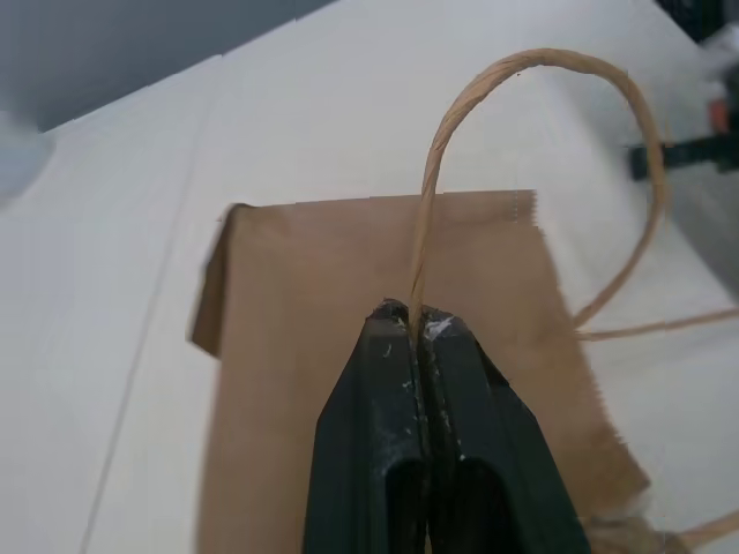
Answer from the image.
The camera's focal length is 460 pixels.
Question: delta depth point [596, 140] vs point [380, 389] (millimetres)?
Answer: 174 mm

Question: From where this photo was taken, how far away is point [439, 339] (millimetres)?
Answer: 75 mm

Question: How much distance separates the camera from point [427, 352] (millimetres)?
Answer: 73 mm

Question: please estimate depth for point [525, 442]
Answer in millimetres.
Answer: 61 mm

Question: How far away does point [736, 336] sit from the point where this was shot (millimetres)?
Answer: 172 mm

Question: How far into the scene is point [519, 404], counting from the camera (millimetres)?
Answer: 67 mm

Question: distance from point [736, 336] to point [427, 352] (millimetres)?
Answer: 164 mm

